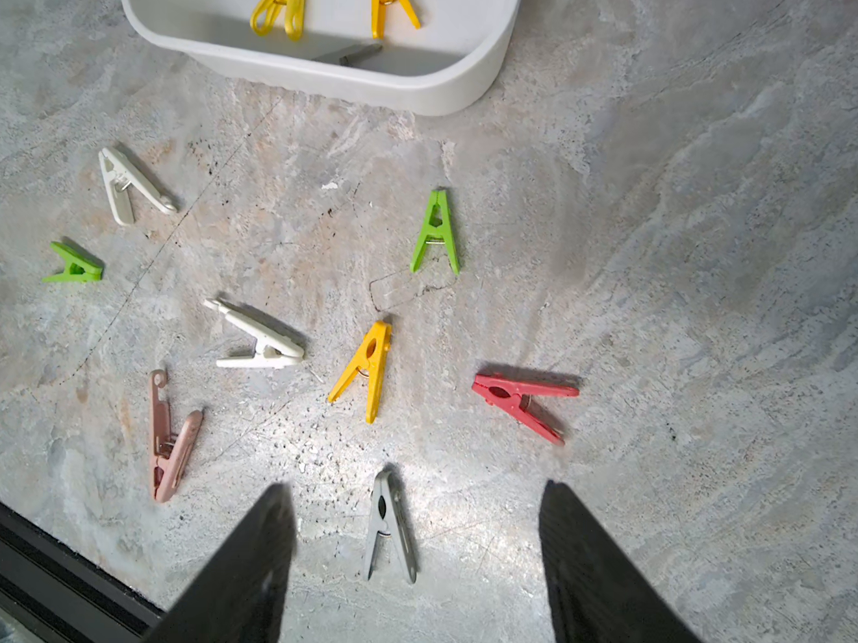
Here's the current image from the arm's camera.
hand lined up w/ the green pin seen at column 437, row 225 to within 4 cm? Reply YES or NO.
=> YES.
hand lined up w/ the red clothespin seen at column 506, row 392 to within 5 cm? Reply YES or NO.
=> NO.
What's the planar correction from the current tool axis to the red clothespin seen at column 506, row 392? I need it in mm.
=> To center the red clothespin seen at column 506, row 392 on the tool axis, the gripper moves 55 mm right and 86 mm down.
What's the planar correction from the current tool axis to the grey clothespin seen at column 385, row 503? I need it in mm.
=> It's 14 mm left and 149 mm down in the gripper's frame.
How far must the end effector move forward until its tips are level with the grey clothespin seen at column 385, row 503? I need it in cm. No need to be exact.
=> About 11 cm.
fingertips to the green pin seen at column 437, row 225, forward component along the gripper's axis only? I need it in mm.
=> That'd be 189 mm.
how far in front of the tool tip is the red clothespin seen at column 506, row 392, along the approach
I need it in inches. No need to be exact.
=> 5 in or so.
